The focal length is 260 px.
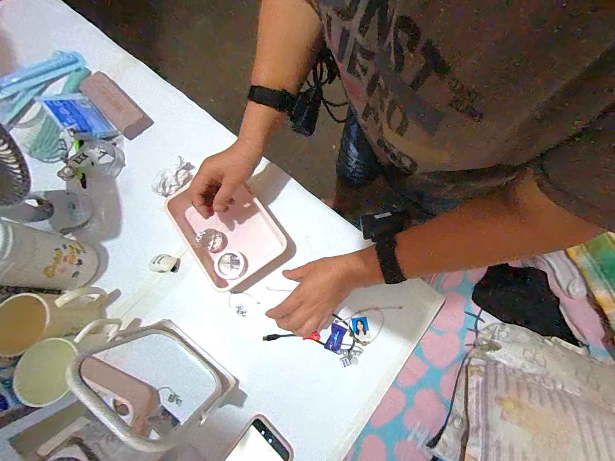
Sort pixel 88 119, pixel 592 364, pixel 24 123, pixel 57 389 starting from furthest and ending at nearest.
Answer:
pixel 592 364 > pixel 24 123 > pixel 88 119 > pixel 57 389

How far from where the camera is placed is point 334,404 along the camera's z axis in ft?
1.359

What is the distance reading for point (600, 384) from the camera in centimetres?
60.5

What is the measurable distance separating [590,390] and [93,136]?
1.209 m

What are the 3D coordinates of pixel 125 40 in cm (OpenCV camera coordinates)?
(-39.8, -41.4, 56.9)

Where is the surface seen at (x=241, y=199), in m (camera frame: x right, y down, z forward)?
(-0.128, -0.060, 0.505)

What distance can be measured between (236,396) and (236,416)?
0.088 ft

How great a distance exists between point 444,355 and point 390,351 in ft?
1.300

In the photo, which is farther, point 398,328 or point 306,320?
point 398,328

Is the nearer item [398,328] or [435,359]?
[398,328]

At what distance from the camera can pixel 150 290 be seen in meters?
0.475

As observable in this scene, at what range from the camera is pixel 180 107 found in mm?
588

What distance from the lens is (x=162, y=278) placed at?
484 millimetres

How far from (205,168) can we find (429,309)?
44.6 centimetres

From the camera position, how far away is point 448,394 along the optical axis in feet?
2.244

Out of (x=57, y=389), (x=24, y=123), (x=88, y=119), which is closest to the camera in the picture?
(x=57, y=389)

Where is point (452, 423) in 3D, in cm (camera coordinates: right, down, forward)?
(34.5, 46.1, 62.2)

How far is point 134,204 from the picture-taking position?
52.4 centimetres

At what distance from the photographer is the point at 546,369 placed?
24.28 inches

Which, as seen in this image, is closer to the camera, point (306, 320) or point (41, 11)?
point (306, 320)

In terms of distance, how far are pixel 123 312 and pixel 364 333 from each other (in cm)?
42.4

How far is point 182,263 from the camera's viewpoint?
1.594 feet

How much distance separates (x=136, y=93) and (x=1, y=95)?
1.028 ft
